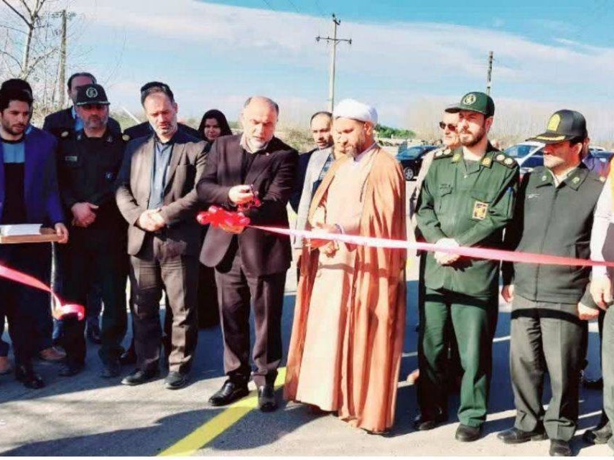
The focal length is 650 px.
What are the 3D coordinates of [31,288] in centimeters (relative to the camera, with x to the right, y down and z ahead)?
(-202, 43, 488)

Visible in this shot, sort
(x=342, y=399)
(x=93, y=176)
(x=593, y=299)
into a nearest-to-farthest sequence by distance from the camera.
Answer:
1. (x=593, y=299)
2. (x=342, y=399)
3. (x=93, y=176)

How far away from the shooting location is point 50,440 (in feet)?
12.4

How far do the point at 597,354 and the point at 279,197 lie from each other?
3.07m

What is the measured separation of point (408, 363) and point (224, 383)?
61.3 inches

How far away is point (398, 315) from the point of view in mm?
3996

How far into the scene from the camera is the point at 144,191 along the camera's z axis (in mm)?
4679

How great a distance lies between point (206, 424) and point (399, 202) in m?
1.83

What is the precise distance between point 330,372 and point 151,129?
256 cm

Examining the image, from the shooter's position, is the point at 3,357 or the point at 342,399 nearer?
the point at 342,399

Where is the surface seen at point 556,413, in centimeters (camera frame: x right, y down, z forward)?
(142, 105, 366)

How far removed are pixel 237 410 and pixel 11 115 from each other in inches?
100

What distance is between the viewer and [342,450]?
370 cm

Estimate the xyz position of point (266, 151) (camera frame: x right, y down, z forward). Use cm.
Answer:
(-27, -53, 439)

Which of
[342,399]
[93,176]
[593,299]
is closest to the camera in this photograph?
[593,299]

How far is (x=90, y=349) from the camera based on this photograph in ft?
18.1

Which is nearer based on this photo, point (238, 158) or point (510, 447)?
point (510, 447)

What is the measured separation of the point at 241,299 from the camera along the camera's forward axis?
450 cm

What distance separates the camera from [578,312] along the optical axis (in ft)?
11.8

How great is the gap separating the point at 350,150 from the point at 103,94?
2.09 m

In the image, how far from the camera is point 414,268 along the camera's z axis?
929cm

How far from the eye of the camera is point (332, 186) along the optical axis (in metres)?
4.16

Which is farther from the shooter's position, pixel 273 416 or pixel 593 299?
pixel 273 416
